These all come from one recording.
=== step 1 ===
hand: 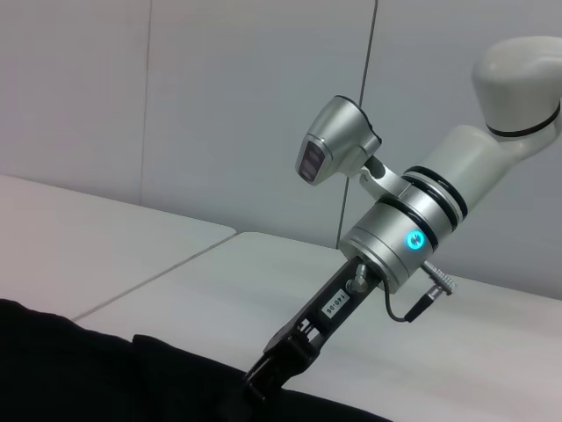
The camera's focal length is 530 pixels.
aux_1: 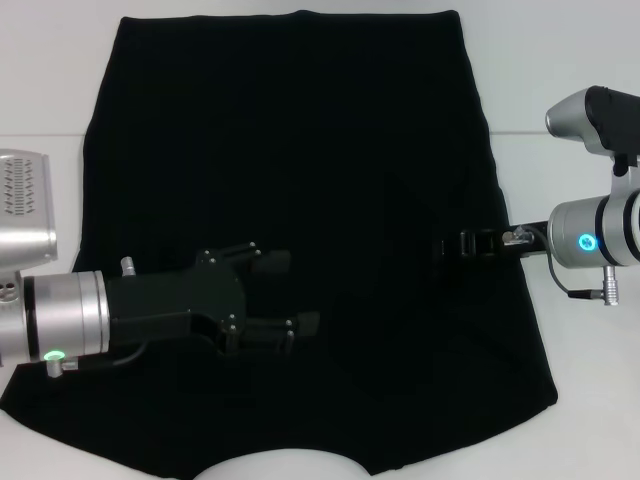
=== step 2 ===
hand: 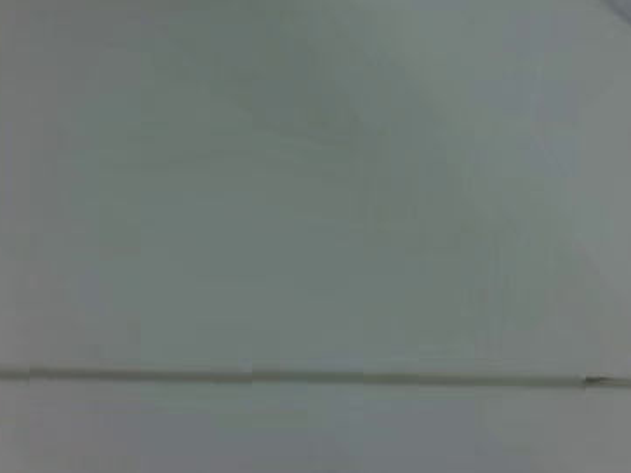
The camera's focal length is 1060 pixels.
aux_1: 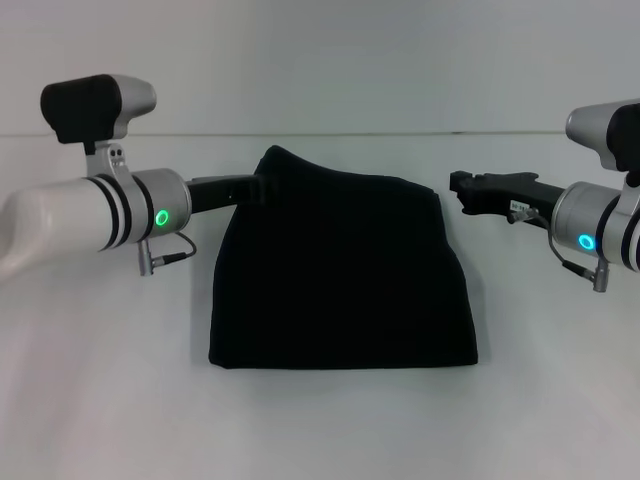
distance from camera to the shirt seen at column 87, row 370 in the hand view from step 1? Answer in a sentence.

I'd estimate 17.3 inches.

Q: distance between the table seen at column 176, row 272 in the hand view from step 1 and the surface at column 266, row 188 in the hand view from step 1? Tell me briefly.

About 11.3 inches, straight-line.

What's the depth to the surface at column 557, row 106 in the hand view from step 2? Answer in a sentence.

It's about 28.3 inches away.

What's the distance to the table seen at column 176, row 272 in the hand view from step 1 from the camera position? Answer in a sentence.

That's 27.0 inches.

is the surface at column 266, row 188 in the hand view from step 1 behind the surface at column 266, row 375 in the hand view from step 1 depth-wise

Yes.

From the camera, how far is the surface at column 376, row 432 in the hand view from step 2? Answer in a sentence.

It's about 13.8 inches away.

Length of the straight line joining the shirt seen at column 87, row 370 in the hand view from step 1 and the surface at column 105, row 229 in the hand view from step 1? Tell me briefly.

roughly 16.4 inches

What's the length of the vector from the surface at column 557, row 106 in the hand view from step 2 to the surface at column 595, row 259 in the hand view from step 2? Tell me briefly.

Close to 7.9 inches.

